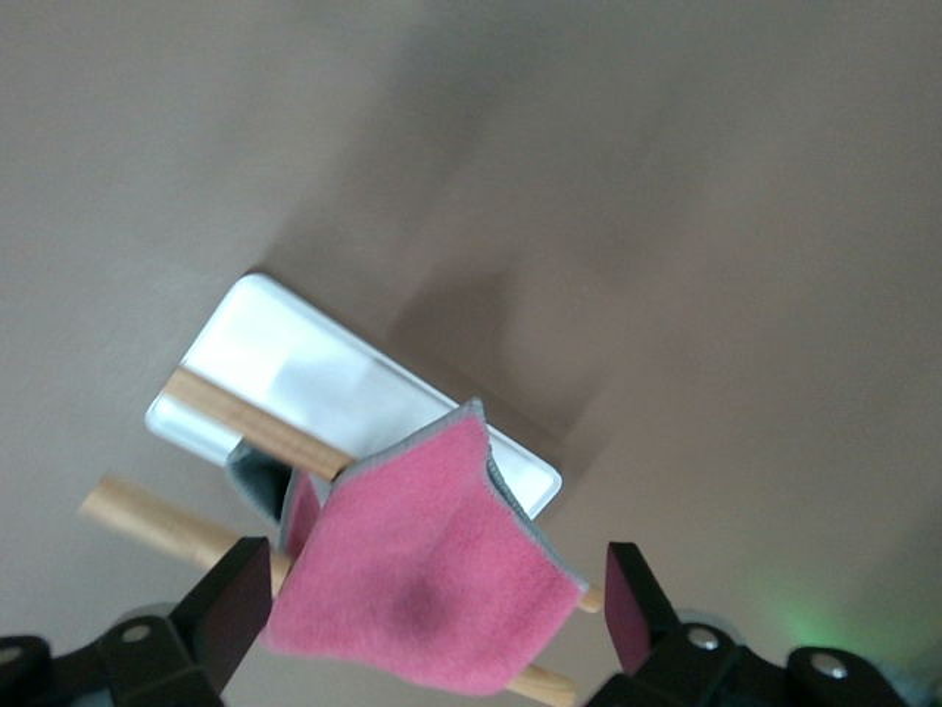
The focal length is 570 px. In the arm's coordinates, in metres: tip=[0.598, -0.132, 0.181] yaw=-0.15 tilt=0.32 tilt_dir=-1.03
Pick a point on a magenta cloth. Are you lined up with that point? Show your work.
Magenta cloth: at (427, 582)
Where the gripper would land: (411, 454)
Gap right in the picture ≈ 0.003 m
Gap up in the picture ≈ -0.059 m
Picture right, in the arm's axes = (cos(yaw), sin(yaw)) = (cos(-0.15), sin(-0.15)) = (0.989, -0.149)
Picture up, in the arm's axes = (-sin(yaw), cos(yaw)) = (0.149, 0.989)
Move = gap right · picture right + gap up · picture up = 0.003 · (0.989, -0.149) + (-0.059) · (0.149, 0.989) = (-0.006, -0.059) m
Target = tip + move = (0.598, -0.132) + (-0.006, -0.059) = (0.592, -0.191) m
Length of the move = √((-0.006)² + (-0.059)²) = 0.059 m
Lined up (within 0.02 m)? 0.059 ≥ 0.02, so no
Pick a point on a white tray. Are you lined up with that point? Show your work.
White tray: at (317, 368)
Where the gripper would land: (411, 454)
Gap right in the picture ≈ -0.042 m
Gap up in the picture ≈ 0.003 m
Picture right, in the arm's axes = (cos(yaw), sin(yaw)) = (cos(-0.15), sin(-0.15)) = (0.989, -0.149)
Picture up, in the arm's axes = (-sin(yaw), cos(yaw)) = (0.149, 0.989)
Move = gap right · picture right + gap up · picture up = -0.042 · (0.989, -0.149) + 0.003 · (0.149, 0.989) = (-0.041, 0.009) m
Target = tip + move = (0.598, -0.132) + (-0.041, 0.009) = (0.557, -0.123) m
Length of the move = √((-0.041)² + 0.009²) = 0.042 m
Lined up (within 0.02 m)? 0.042 ≥ 0.02, so no
